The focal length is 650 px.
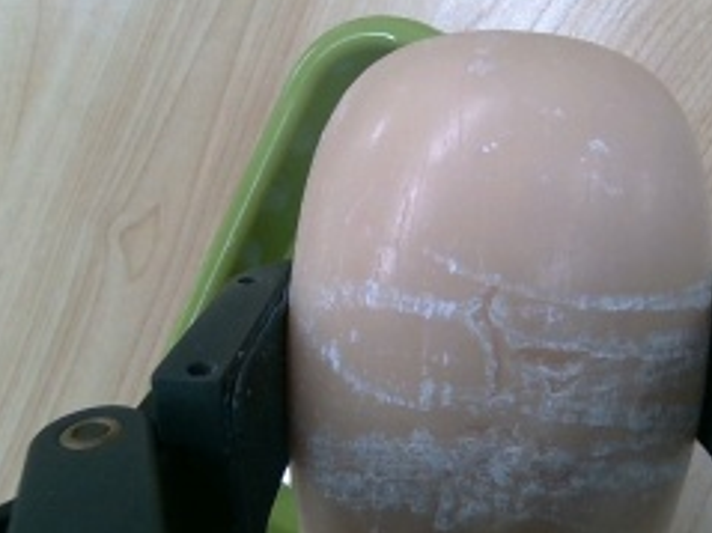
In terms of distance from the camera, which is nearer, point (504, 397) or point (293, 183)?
point (504, 397)

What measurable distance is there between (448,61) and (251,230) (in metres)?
0.077

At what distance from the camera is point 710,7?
14.9cm

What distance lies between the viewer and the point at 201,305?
140 millimetres

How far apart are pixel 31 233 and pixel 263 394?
147 mm

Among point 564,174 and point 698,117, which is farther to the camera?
point 698,117

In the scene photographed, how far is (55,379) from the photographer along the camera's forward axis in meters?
0.193

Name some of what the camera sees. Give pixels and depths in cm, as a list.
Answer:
- soap (504, 329): 6.4 cm
- green dish (287, 132): 13.7 cm

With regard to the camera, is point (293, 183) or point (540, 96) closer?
point (540, 96)

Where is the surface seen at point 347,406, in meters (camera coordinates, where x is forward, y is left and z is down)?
(0.070, 0.001, 0.015)

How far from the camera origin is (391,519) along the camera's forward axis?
70mm

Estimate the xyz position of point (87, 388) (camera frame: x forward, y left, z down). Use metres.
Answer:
(0.191, 0.075, 0.035)

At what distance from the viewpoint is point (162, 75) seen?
185 mm

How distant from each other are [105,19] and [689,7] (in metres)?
0.153

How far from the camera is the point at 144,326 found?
0.186 m

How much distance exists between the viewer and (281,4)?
0.578 ft

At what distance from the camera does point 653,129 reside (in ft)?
0.228

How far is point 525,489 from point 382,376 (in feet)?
0.064
